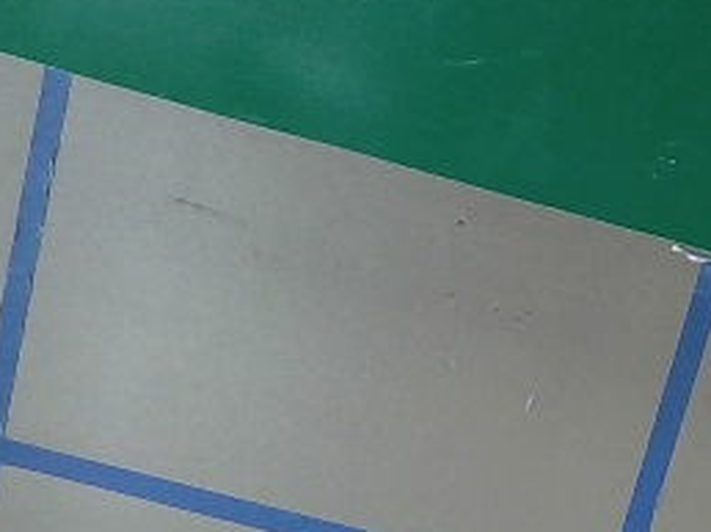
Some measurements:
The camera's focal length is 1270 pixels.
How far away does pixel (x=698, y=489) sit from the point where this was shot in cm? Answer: about 46.1 cm
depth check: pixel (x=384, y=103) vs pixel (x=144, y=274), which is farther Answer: pixel (x=144, y=274)
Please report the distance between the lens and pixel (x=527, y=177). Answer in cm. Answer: about 37.9 cm
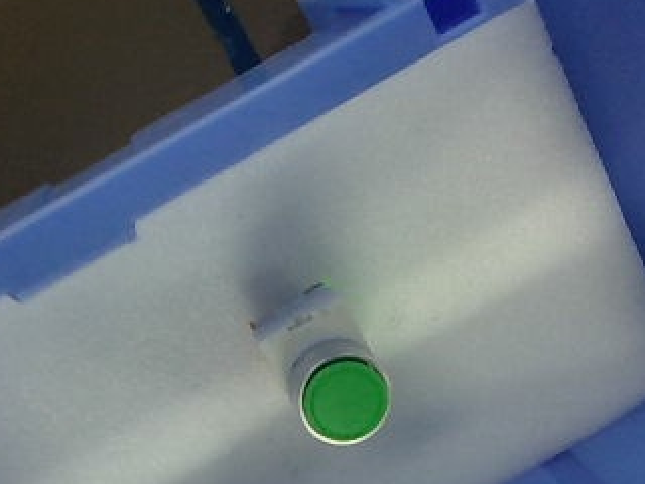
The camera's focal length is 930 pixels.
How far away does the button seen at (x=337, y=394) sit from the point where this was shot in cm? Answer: about 29.4 cm
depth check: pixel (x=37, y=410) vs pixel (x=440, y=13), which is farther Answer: pixel (x=37, y=410)
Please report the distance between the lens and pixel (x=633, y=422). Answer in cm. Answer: about 37.3 cm
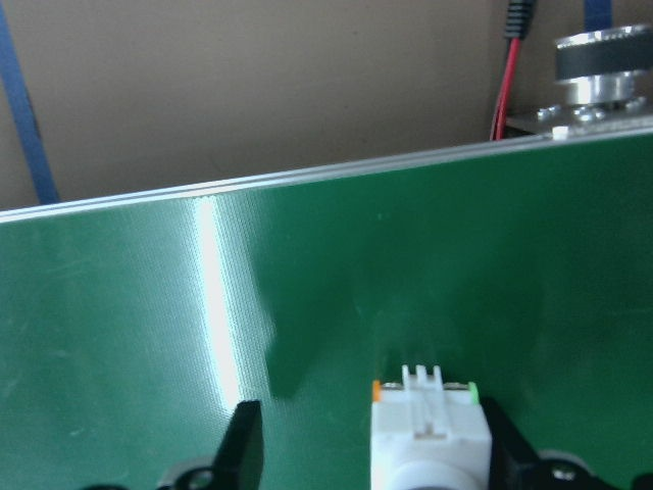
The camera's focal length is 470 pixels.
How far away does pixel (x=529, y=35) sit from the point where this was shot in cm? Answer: about 18.7 cm
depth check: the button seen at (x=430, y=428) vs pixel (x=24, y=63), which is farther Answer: pixel (x=24, y=63)
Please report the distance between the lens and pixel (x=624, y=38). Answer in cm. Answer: about 14.5 cm
